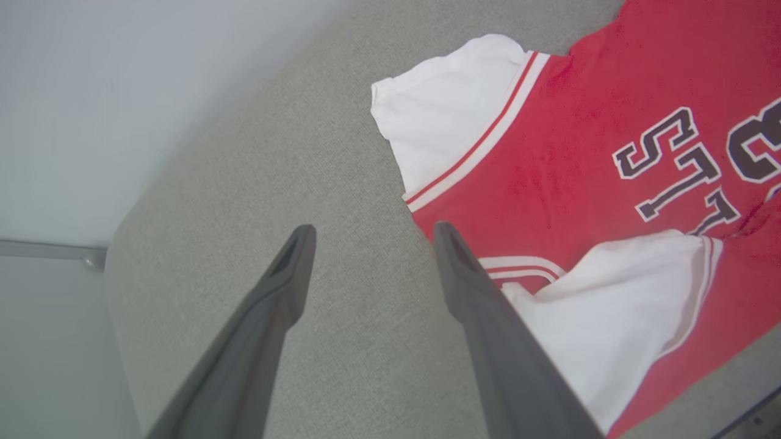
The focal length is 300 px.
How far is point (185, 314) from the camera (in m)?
0.312
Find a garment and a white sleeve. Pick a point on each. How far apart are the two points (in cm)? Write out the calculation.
Garment: at (606, 144), depth ≈ 23.2 cm
White sleeve: at (437, 104), depth ≈ 27.5 cm
Offset across the image ≈ 13.4 cm
Depth offset = 27.5 - 23.2 = 4.3 cm
Distance = √(offset across the image² + depth offset²) = √(13.4² + 4.3²) = 14.1 cm
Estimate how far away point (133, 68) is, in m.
0.397
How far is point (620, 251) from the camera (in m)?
0.200
